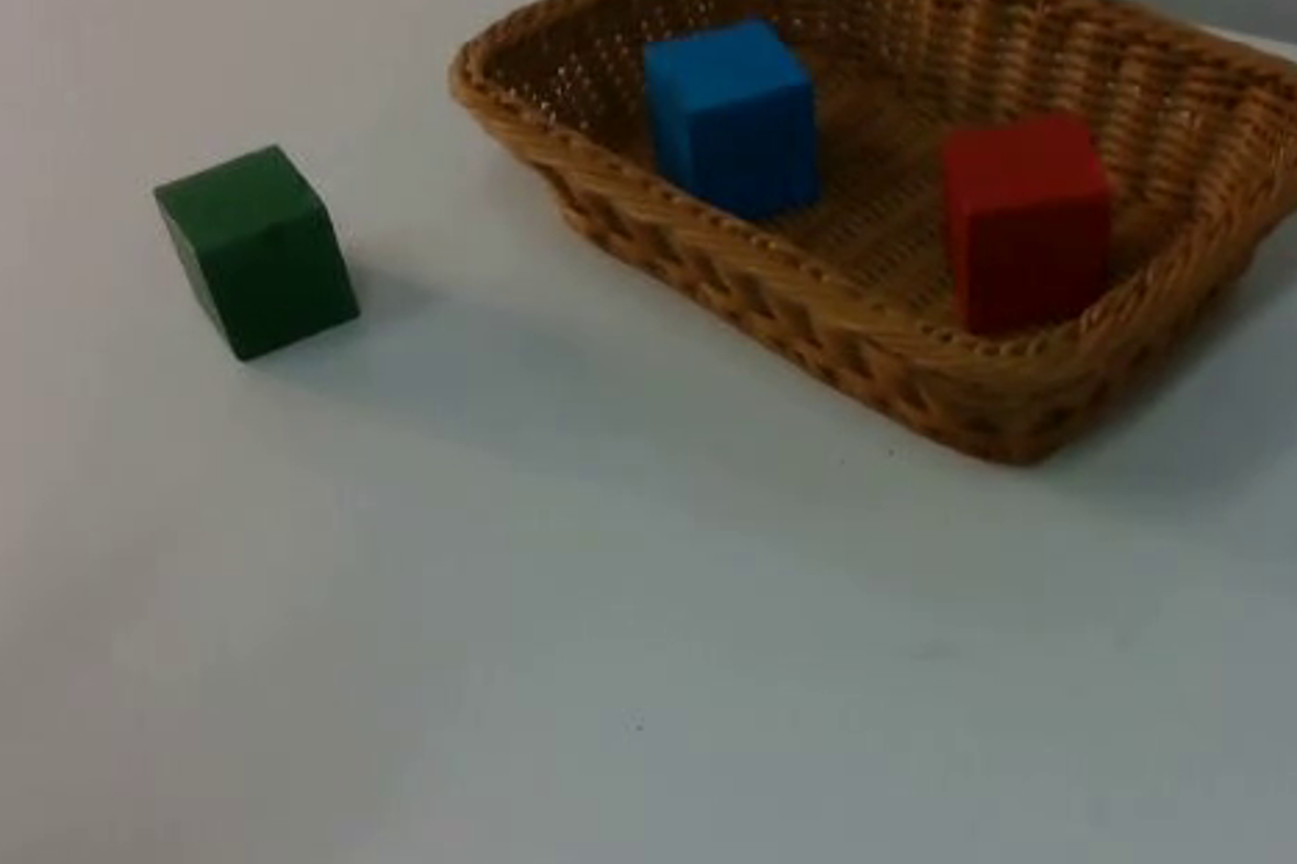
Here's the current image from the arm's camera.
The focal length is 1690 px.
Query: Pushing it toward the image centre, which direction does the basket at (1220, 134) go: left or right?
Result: left
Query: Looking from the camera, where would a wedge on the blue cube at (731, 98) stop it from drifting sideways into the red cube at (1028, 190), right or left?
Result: right
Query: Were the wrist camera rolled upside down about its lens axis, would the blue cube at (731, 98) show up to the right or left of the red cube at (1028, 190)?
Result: right
